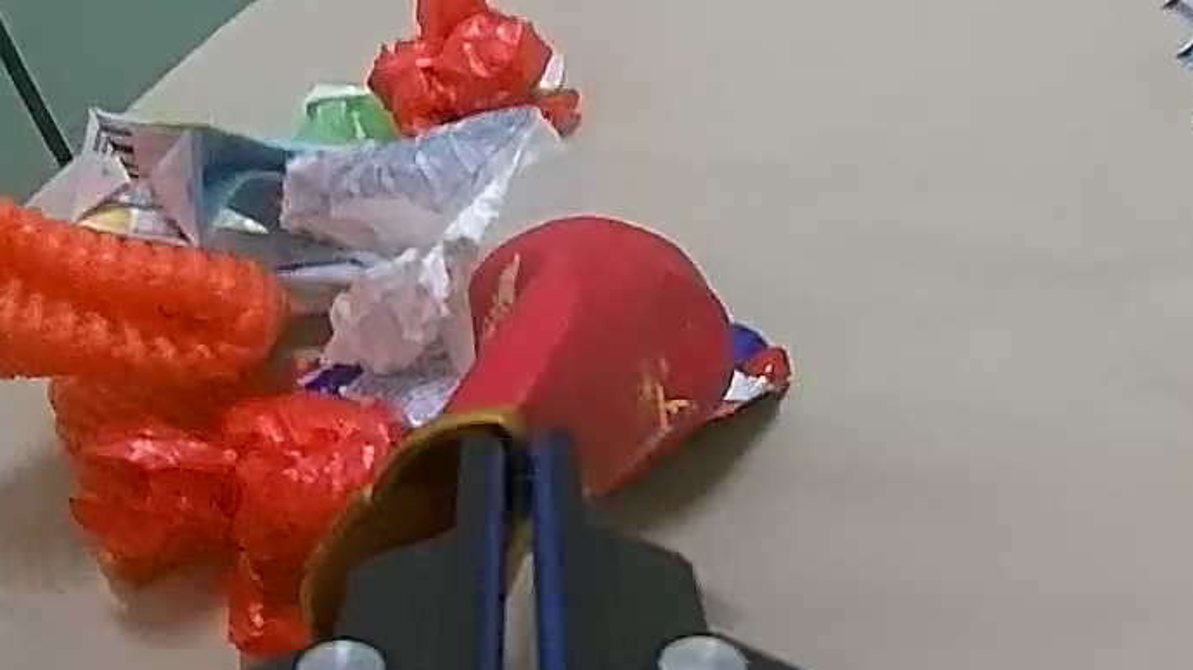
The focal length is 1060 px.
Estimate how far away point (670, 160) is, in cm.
36.6
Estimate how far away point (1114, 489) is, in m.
0.198
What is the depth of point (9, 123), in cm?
146.3
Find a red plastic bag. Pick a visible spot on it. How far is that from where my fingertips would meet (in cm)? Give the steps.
Where the fingertips would meet: at (529, 493), depth ≈ 12.9 cm
Red plastic bag: at (470, 59), depth ≈ 39.0 cm
Forward = object depth - fingertip depth = 39.0 - 12.9 = 26.1 cm
Right of the fingertips ≈ -2.0 cm
Down from the fingertips ≈ -8.9 cm
Straight-line distance = √(forward² + right² + down²) = √(26.1² + (-2.0)² + (-8.9)²) = 27.6 cm
